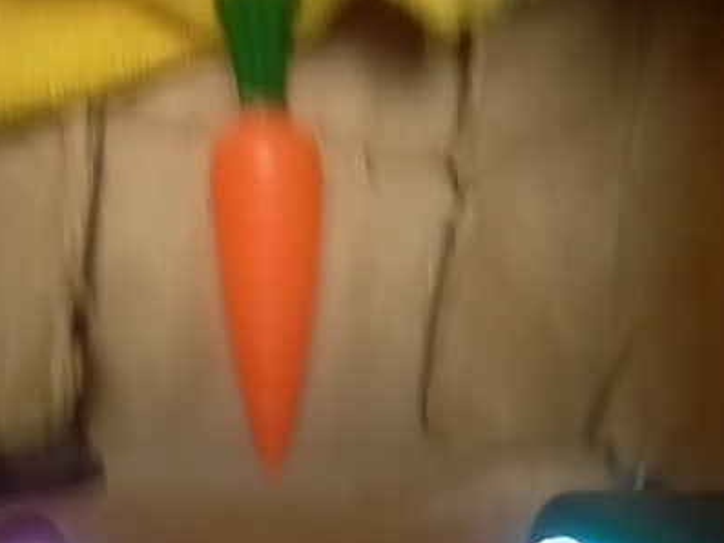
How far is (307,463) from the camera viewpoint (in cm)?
16.9

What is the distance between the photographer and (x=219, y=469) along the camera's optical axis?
6.44 inches

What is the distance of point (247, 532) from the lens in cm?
16.4

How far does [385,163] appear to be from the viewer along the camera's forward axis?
0.177 meters

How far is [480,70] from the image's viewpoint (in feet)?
0.593

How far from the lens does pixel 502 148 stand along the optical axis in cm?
18.3

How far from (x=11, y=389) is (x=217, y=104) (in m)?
0.097

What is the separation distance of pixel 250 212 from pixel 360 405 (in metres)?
0.064

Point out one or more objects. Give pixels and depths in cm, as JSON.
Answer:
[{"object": "yellow terry cloth", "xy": [41, 20], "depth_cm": 14.7}, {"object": "glossy orange plastic carrot", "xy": [267, 266], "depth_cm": 15.6}]

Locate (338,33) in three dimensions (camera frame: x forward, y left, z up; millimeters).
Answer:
(172, 6, 66)

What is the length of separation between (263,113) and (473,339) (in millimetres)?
87

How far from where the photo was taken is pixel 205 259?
0.165 meters

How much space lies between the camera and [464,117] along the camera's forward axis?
0.594 feet

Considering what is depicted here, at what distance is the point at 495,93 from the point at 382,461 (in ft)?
0.364

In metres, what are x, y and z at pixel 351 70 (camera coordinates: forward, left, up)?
(0.173, 0.003, 0.056)
